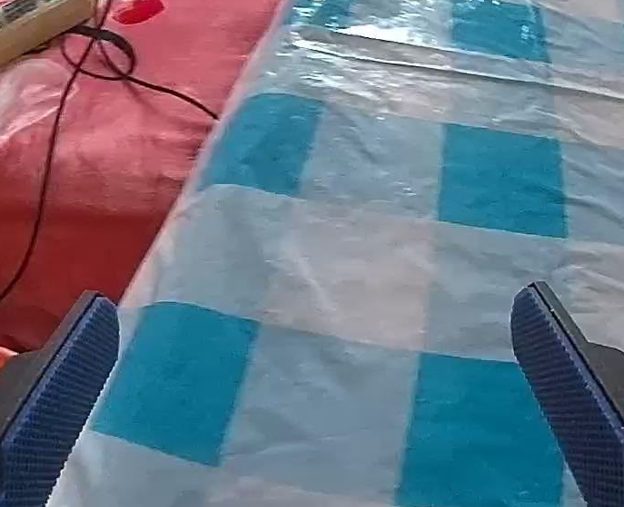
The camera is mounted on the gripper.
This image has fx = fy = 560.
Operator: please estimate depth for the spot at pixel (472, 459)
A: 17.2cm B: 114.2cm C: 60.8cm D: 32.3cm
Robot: A: 17.2cm
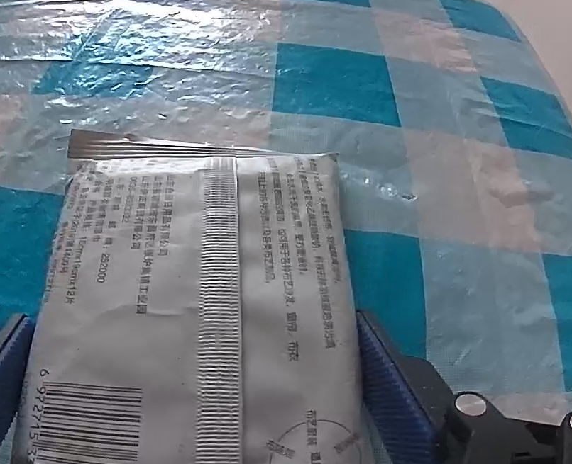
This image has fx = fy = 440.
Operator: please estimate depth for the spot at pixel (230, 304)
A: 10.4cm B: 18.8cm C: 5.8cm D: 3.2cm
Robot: A: 10.4cm
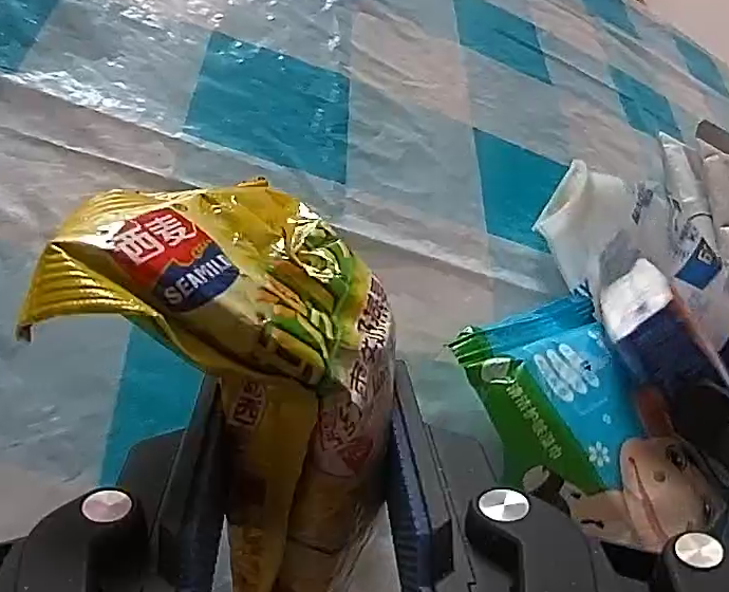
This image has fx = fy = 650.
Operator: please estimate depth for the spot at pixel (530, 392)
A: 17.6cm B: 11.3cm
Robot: A: 17.6cm
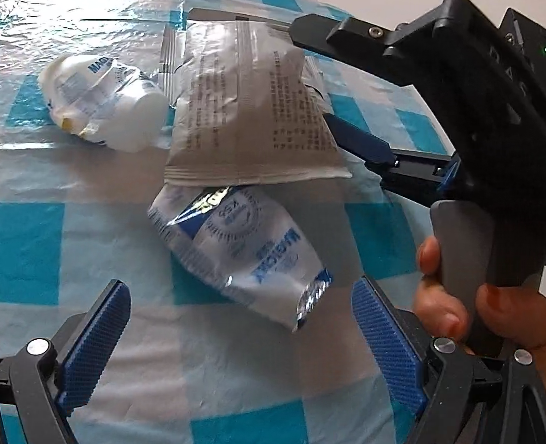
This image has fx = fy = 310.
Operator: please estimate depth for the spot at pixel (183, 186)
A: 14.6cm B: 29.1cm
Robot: A: 14.6cm
